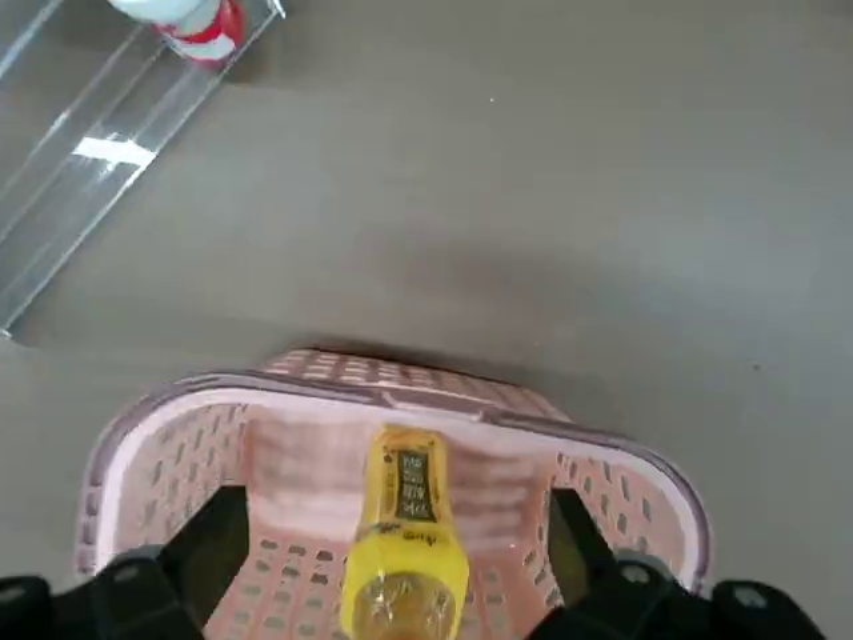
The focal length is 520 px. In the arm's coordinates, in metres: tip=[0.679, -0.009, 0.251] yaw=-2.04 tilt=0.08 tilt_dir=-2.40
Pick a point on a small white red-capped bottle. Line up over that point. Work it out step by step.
Small white red-capped bottle: at (203, 30)
Going straight down, the gripper lands at: (399, 408)
Offset right in the image ≈ -0.108 m
Offset up in the image ≈ 0.195 m
Image right, in the arm's axes = (cos(yaw), sin(yaw)) = (cos(-2.04), sin(-2.04)) = (-0.452, -0.892)
Image up, in the arm's axes = (-sin(yaw), cos(yaw)) = (0.892, -0.452)
Move = offset right × image right + offset up × image up = -0.108 × (-0.452, -0.892) + 0.195 × (0.892, -0.452) = (0.223, 0.008) m
New position = tip + move = (0.679, -0.009) + (0.223, 0.008) = (0.902, -0.001) m
Length of the move = √(0.223² + 0.008²) = 0.223 m
Lined up before the move (within 0.02 m)? 0.223 ≥ 0.02, so no
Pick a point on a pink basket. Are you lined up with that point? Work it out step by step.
Pink basket: at (285, 430)
Going straight down, the gripper lands at: (399, 408)
Offset right in the image ≈ -0.089 m
Offset up in the image ≈ -0.068 m
Image right, in the arm's axes = (cos(yaw), sin(yaw)) = (cos(-2.04), sin(-2.04)) = (-0.452, -0.892)
Image up, in the arm's axes = (-sin(yaw), cos(yaw)) = (0.892, -0.452)
Move = offset right × image right + offset up × image up = -0.089 × (-0.452, -0.892) + (-0.068) × (0.892, -0.452) = (-0.020, 0.110) m
New position = tip + move = (0.679, -0.009) + (-0.020, 0.110) = (0.659, 0.101) m
Length of the move = √((-0.020)² + 0.110²) = 0.112 m
Lined up (within 0.02 m)? 0.112 ≥ 0.02, so no
